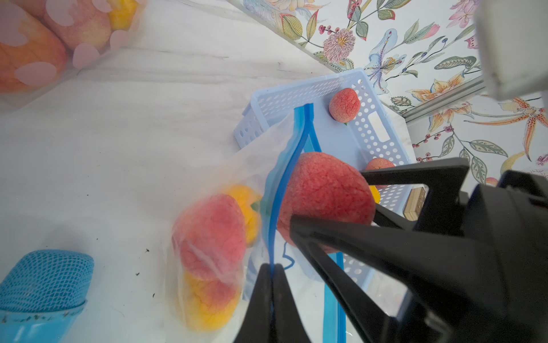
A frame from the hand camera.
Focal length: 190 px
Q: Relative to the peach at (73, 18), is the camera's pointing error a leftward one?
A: No.
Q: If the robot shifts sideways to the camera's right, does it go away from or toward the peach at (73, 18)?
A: Away from.
